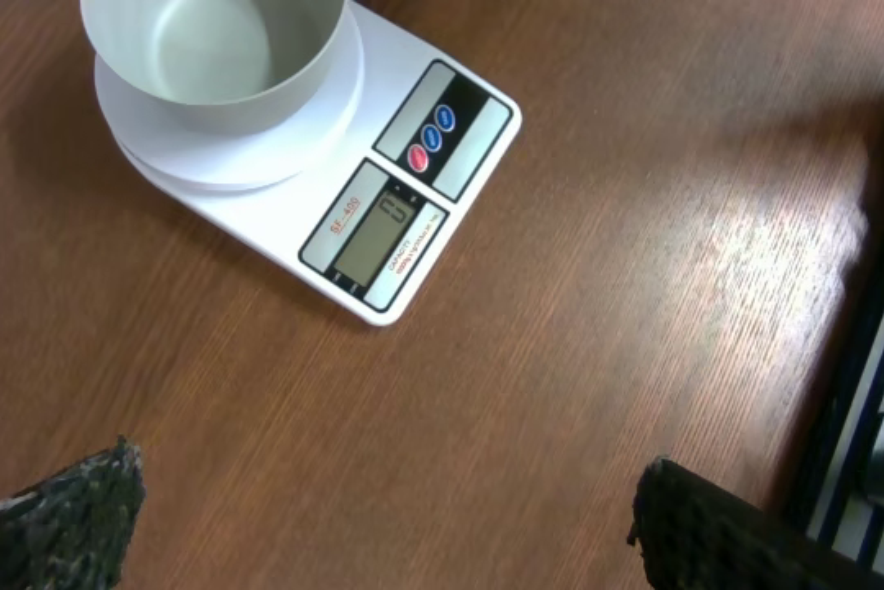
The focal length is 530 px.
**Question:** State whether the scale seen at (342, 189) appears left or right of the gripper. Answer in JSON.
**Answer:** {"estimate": "left"}

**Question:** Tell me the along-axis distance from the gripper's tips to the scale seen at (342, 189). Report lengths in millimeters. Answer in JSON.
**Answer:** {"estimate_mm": 212}

